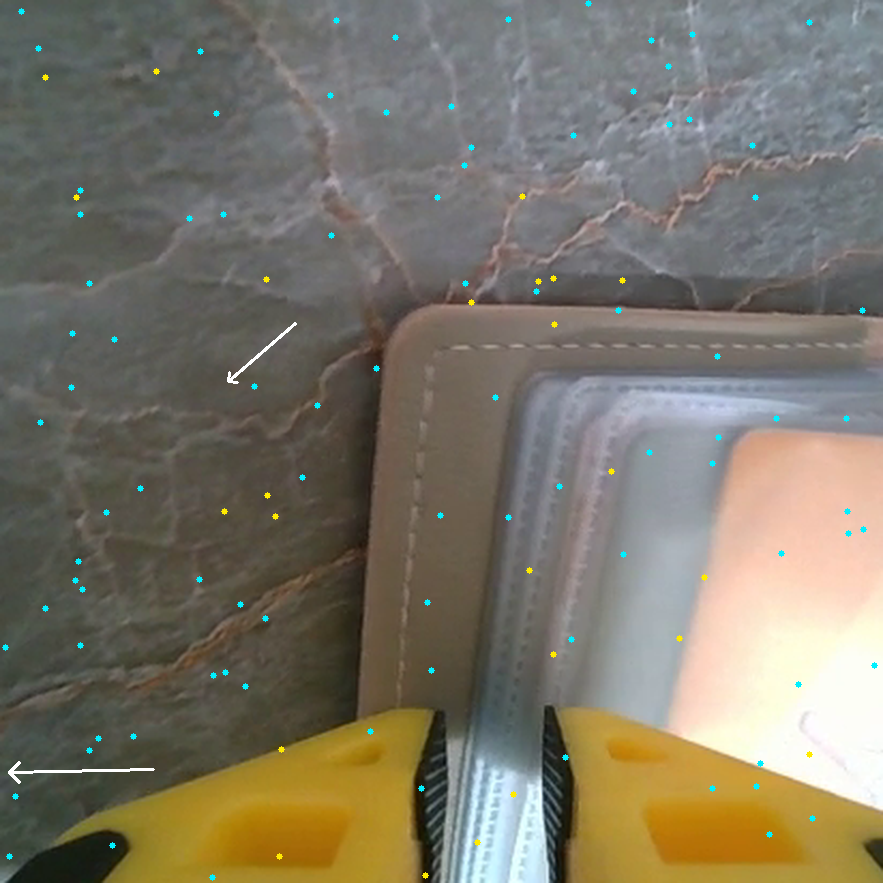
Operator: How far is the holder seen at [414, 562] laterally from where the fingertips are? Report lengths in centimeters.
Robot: left by 0.8
